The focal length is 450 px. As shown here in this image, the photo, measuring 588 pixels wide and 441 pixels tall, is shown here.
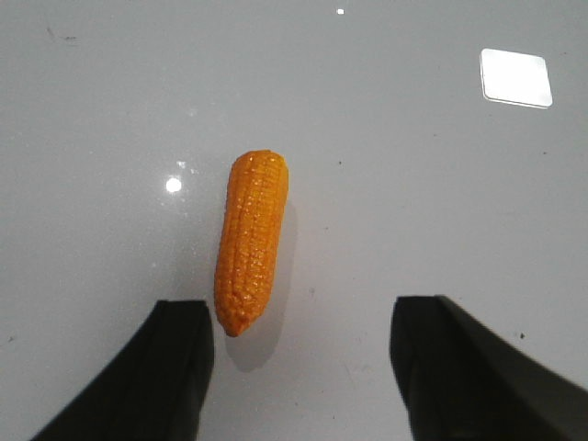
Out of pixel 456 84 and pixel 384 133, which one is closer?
pixel 384 133

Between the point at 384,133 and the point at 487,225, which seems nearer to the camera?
the point at 487,225

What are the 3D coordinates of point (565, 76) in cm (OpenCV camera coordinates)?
(27.5, -13.4, 45.8)

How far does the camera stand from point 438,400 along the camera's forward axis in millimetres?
84

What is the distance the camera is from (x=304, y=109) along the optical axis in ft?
1.343

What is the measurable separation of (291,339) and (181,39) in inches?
12.00

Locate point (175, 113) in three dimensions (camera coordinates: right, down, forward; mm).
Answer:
(-100, -84, 395)

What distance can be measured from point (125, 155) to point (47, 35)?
6.40 inches

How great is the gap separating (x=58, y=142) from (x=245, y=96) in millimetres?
161

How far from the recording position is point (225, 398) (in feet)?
0.943

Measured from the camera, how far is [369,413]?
290 millimetres

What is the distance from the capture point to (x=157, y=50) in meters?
0.430

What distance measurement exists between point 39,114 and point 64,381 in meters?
0.223

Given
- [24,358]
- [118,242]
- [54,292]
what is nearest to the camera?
[24,358]

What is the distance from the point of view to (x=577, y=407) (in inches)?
2.74

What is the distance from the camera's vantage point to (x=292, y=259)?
337 mm

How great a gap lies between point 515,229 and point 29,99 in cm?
41.8

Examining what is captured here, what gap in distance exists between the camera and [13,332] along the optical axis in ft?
0.973

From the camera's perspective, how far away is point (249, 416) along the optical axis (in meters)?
0.284

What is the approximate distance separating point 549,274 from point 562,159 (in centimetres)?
11.8

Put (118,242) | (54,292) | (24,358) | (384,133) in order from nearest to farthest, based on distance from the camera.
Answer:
(24,358) < (54,292) < (118,242) < (384,133)

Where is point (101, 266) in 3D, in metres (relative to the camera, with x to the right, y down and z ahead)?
(-0.134, 0.040, 0.323)
